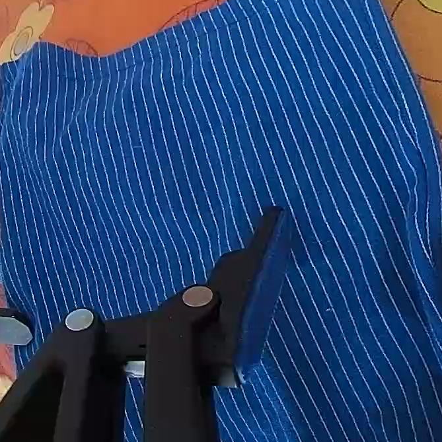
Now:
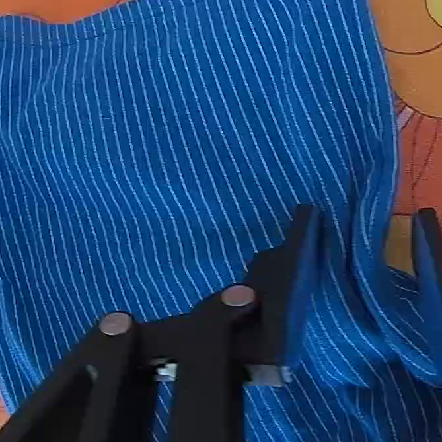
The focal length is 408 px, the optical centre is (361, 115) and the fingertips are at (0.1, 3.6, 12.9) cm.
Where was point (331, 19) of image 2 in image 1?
[350, 35]
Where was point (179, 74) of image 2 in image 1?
[205, 101]
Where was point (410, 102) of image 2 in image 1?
out of view
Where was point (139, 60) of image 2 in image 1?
[165, 87]
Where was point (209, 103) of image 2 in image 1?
[234, 128]
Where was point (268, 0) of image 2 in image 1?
[286, 19]
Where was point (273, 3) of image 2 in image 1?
[290, 22]
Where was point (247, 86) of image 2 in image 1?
[269, 110]
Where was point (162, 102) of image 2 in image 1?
[189, 129]
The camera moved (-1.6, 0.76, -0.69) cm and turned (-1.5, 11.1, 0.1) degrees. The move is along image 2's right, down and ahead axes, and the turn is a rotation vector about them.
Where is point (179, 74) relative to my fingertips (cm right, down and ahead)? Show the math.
Same point in image 1: (205, 101)
Lens distortion: too large to triangulate
Depth ≈ 13.9 cm
Right of the camera ≈ -6.7 cm
Down from the camera ≈ -1.5 cm
From the fingertips = (right, down, depth) - fingertips = (-6.7, -1.5, 13.9) - (0.1, 3.6, 12.9) = (-6.8, -5.1, 1.0) cm
Would the fingertips close on that exact spot? no
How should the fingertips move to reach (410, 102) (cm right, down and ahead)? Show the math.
Same point in image 1: out of view, so can't triangulate
Depth ≈ 14.7 cm
Right of the camera = (x - centre x) × depth / focal length = (410 - 361) × 14.7 / 408 = 1.8 cm
Down from the camera = (y - centre y) × depth / focal length = (102 - 115) × 14.7 / 408 = -0.5 cm
From the fingertips = (right, down, depth) - fingertips = (1.8, -0.5, 14.7) - (0.1, 3.6, 12.9) = (1.7, -4.1, 1.8) cm
Would the fingertips close on that exact spot? no
